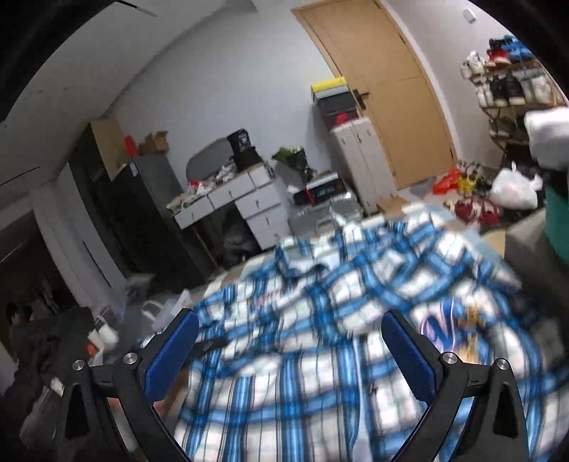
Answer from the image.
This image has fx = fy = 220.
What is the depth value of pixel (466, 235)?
0.3 metres
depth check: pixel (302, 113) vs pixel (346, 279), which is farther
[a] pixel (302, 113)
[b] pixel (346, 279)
a
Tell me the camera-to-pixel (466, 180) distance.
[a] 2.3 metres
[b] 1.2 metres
b
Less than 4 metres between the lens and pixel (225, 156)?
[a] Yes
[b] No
a
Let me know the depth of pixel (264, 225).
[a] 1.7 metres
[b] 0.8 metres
a
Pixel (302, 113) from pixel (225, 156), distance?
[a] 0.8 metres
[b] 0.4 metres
a
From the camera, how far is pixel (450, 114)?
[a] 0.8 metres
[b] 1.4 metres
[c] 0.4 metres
b
